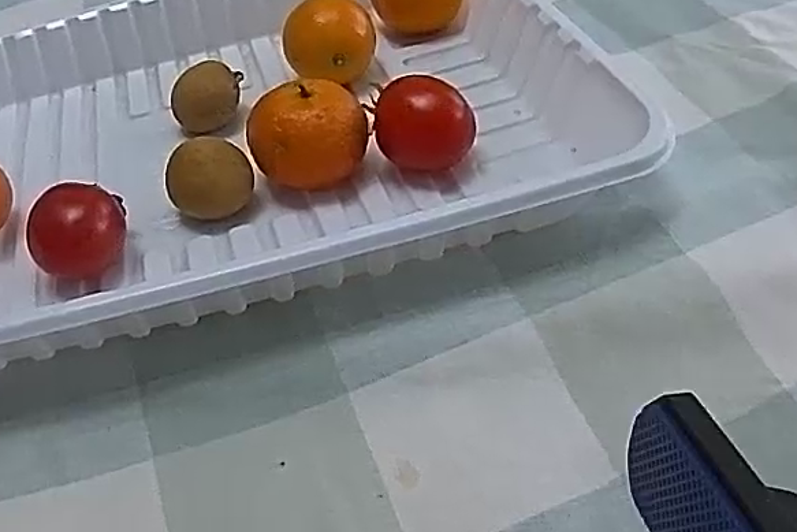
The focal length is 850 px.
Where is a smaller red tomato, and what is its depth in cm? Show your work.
Pixel: (427, 125)
Endpoints: (375, 124), (475, 124)
Apparent size = 475 - 375 = 100 px
Real size ≈ 3.1 cm
Distance = focal length × real size / apparent size = 850 × 3.1 / 100 = 26.4 cm
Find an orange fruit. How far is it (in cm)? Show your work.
Pixel: (305, 131)
Endpoints: (246, 134), (368, 134)
Apparent size = 368 - 246 = 122 px
Real size ≈ 3.8 cm
Distance = focal length × real size / apparent size = 850 × 3.8 / 122 = 26.5 cm
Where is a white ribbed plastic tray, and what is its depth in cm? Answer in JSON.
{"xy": [62, 100], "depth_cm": 34.8}
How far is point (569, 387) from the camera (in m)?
0.195
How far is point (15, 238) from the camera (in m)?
0.275
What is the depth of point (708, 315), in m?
0.204
